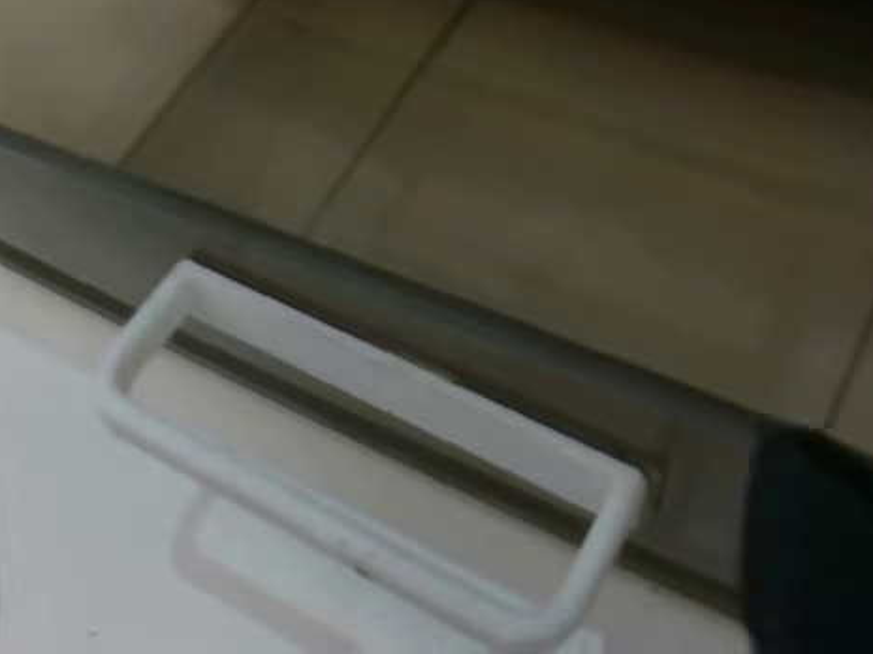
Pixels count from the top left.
forward end effector travel left to the handle located at 317,515 (centimeters)	7.5
sideways and up-down TCP shift to the handle located at 317,515 (centimeters)	0.6 left, 6.0 down
